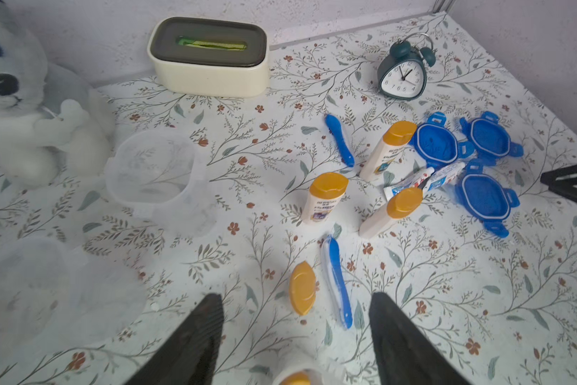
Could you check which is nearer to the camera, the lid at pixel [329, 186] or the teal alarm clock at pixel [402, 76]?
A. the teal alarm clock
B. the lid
B
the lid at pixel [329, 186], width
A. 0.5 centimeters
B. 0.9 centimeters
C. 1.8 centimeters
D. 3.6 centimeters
D
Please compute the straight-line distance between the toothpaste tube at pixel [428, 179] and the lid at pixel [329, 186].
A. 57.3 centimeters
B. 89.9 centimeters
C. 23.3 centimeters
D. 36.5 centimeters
C
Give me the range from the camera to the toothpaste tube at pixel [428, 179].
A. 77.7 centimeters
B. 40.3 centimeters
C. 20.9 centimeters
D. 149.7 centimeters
B
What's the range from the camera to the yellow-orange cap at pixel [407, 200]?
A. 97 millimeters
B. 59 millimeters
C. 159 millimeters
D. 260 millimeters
D
